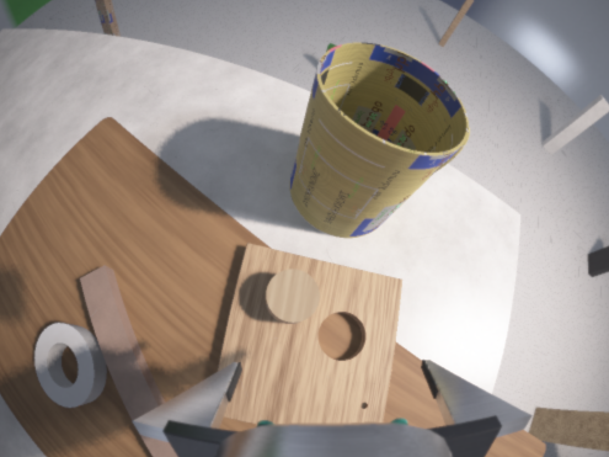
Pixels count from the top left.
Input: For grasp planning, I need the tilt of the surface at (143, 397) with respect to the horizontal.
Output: 0°
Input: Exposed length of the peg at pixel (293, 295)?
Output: 1.9 centimeters
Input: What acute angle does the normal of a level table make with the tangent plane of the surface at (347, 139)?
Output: 0°
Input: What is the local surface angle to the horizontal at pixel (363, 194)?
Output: 90°
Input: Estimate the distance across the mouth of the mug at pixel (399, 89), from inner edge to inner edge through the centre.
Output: 8.7 centimeters
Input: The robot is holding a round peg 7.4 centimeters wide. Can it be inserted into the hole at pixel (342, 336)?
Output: no
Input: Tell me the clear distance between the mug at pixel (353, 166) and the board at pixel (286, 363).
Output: 2.5 centimeters
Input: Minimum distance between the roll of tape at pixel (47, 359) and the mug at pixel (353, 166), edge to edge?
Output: 18.6 centimeters
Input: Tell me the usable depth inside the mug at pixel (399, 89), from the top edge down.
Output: 10.9 centimeters
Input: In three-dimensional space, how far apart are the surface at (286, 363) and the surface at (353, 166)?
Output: 12.9 centimeters
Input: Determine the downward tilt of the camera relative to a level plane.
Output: 66°
